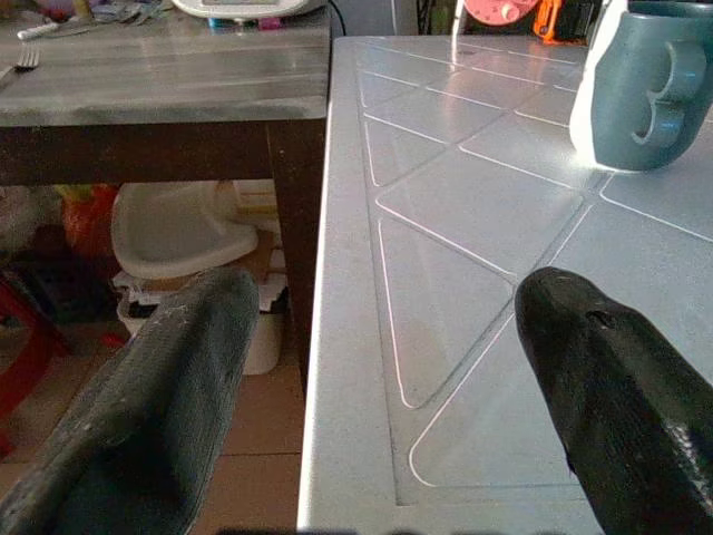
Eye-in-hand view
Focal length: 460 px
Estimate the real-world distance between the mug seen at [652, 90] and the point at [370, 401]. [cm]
I'd say 24.4cm.
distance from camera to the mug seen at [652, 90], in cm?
Depth: 25.8cm.
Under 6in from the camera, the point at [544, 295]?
yes
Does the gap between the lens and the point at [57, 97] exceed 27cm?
yes
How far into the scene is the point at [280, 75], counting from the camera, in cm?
Approximately 49.4cm.
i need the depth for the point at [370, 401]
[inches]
It's roughly 6.2in from the lens.
